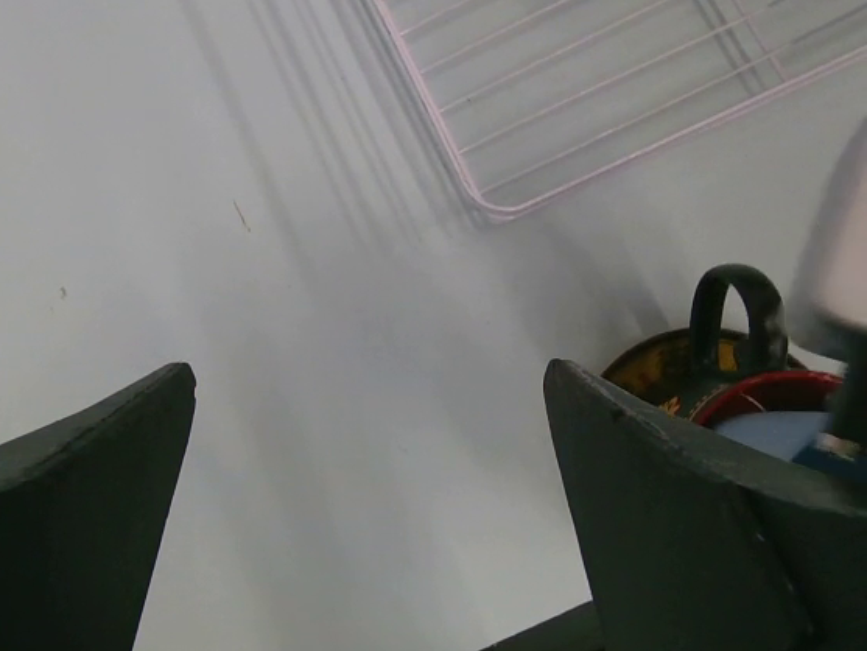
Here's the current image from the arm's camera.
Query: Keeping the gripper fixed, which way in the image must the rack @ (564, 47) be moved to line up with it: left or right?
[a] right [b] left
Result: [b]
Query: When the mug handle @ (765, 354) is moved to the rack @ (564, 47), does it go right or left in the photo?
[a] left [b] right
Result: [a]
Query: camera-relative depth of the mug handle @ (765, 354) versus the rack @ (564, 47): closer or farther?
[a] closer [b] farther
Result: [a]
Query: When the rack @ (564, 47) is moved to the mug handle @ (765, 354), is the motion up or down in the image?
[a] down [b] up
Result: [a]
